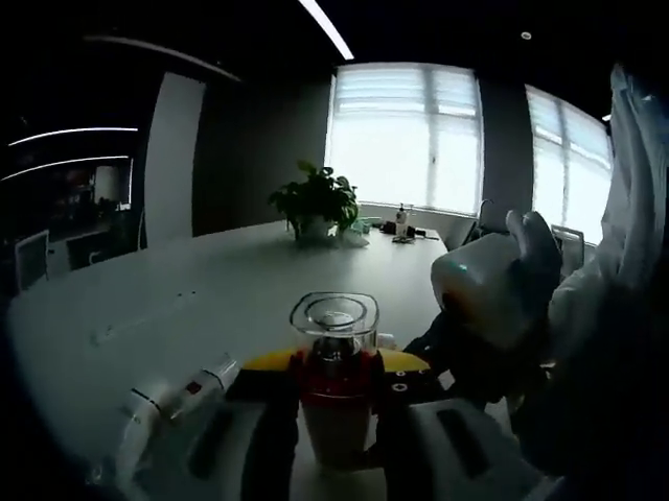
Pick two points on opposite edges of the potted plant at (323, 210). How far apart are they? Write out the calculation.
Real size: about 30.5 cm
Endpoints: (294, 182), (343, 230)
Size in pixels = sqrt((343 - 294)^2 + (230 - 182)^2) = 69 px
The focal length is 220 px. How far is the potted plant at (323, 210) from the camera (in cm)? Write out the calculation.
Distance = focal length * real size / size in pixels = 220 * 30.5 / 69 = 97.2 cm
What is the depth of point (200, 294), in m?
0.409
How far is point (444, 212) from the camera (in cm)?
213.5
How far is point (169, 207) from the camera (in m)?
2.169
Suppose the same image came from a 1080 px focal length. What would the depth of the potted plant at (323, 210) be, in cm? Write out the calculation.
Distance = focal length * real size / size in pixels = 1080 * 30.5 / 69 = 477.4 cm
